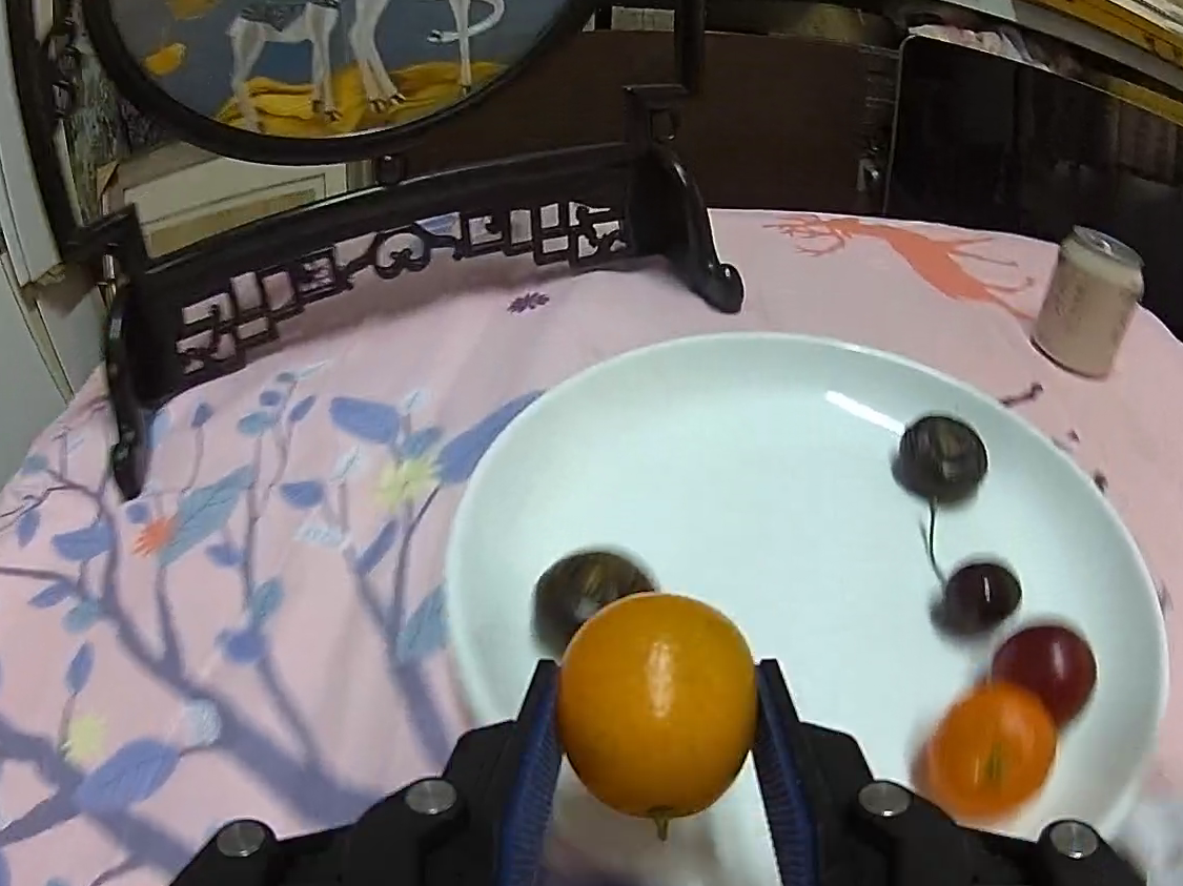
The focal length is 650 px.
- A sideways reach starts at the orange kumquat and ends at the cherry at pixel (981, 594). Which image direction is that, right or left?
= right
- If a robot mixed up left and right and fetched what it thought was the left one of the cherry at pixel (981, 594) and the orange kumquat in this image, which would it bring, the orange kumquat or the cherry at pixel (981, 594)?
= the cherry
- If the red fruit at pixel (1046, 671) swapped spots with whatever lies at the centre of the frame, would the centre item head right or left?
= right
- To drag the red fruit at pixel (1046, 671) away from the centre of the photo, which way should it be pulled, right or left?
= right
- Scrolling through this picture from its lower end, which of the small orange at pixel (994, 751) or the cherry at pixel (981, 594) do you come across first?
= the small orange
